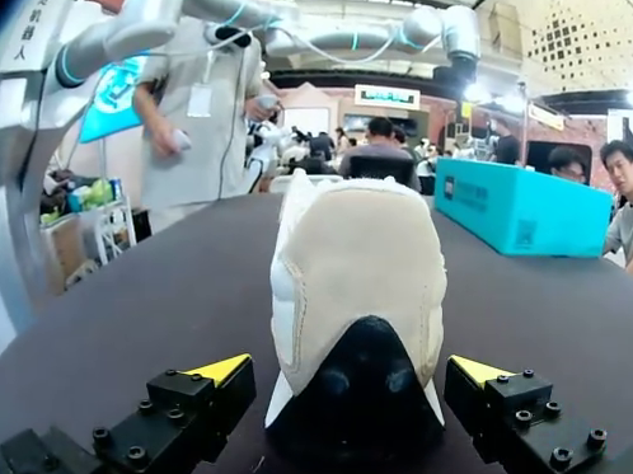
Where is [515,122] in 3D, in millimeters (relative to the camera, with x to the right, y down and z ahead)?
(4237, -2702, 4317)

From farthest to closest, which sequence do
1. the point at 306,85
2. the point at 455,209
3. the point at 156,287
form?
the point at 306,85
the point at 455,209
the point at 156,287

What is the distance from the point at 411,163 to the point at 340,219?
178.3 centimetres

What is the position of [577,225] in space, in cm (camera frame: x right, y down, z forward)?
(46.2, -3.7, 30.8)

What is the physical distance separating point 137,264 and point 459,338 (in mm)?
418

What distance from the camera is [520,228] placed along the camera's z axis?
32.5 cm

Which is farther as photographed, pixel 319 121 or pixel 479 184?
pixel 319 121

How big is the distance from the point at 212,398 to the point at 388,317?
0.214 feet

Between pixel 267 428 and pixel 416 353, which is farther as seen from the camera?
pixel 267 428

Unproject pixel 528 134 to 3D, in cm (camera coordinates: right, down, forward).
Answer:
(448.6, -244.1, 419.2)

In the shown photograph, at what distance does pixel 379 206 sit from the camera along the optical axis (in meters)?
0.080

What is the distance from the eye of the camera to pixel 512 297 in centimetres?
22.5

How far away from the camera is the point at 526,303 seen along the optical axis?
0.697 ft

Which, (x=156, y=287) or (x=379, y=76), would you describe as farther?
(x=379, y=76)

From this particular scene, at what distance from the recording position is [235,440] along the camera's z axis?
0.106 metres

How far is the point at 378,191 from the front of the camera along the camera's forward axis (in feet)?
0.266

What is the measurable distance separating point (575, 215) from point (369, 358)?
497 mm

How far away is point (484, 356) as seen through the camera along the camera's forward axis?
6.02 inches

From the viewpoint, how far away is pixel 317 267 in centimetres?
8.5

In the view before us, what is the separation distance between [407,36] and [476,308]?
75.5 cm

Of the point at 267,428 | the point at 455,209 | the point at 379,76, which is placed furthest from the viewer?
the point at 379,76

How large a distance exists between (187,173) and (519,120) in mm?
6394

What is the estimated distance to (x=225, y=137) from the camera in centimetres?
87.9
